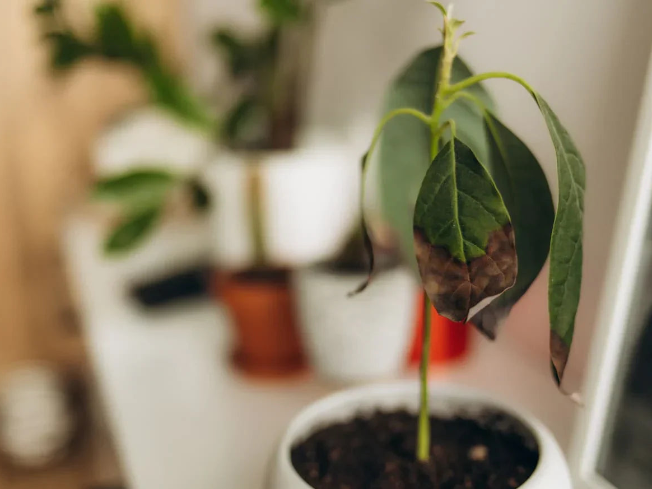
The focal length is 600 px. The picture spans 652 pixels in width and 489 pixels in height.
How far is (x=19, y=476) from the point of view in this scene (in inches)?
53.4

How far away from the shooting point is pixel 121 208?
1.04 m

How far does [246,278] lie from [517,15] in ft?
1.39

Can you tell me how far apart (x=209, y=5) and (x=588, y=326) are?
1105 millimetres

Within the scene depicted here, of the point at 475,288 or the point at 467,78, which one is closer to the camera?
the point at 475,288

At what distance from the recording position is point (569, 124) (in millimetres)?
566

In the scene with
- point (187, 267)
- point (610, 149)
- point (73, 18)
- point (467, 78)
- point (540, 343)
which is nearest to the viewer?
point (467, 78)

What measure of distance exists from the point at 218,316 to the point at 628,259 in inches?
24.0

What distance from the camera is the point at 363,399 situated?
1.50ft

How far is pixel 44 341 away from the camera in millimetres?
1546

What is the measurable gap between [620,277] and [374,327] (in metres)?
0.25

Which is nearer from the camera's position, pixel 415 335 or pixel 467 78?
pixel 467 78

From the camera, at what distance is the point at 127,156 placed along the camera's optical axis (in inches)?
40.9

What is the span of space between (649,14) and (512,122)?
6.9 inches

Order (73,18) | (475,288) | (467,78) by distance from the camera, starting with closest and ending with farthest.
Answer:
(475,288)
(467,78)
(73,18)

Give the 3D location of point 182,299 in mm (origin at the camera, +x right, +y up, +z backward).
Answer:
(-225, -86, -935)

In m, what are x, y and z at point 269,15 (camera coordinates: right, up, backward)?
(-0.07, 0.27, -0.70)

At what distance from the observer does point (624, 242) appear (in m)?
0.43

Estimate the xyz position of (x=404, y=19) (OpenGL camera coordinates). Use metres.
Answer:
(0.10, 0.28, -0.75)

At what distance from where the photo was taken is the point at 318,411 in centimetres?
44

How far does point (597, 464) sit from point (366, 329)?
24 centimetres

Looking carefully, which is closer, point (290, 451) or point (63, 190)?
point (290, 451)

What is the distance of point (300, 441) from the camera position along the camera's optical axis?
0.42 m
